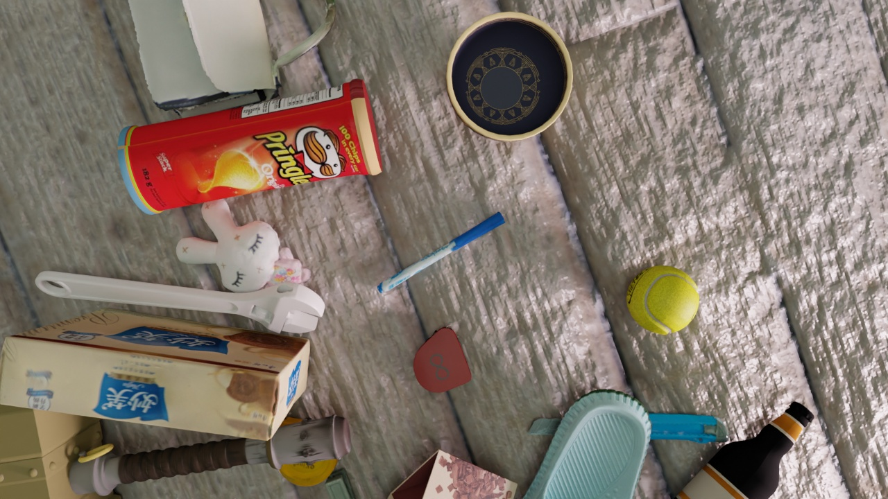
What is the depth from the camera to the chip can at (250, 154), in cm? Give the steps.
Opposite edges: (120, 171), (375, 123)
True span parallel to the image plane ≈ 23.5 cm
Apparent span = sqrt((375 - 120)^2 + (171 - 123)^2) = 259 px
Focal length ≈ 640 px
Depth = focal length * true span / apparent span = 640 * 23.5 / 259 = 58.1 cm
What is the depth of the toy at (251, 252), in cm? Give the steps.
Opposite edges: (201, 211), (310, 277)
True span parallel to the image plane ≈ 12.1 cm
Apparent span = sqrt((310 - 201)^2 + (277 - 211)^2) = 127 px
Depth = focal length * true span / apparent span = 640 * 12.1 / 127 = 61.0 cm
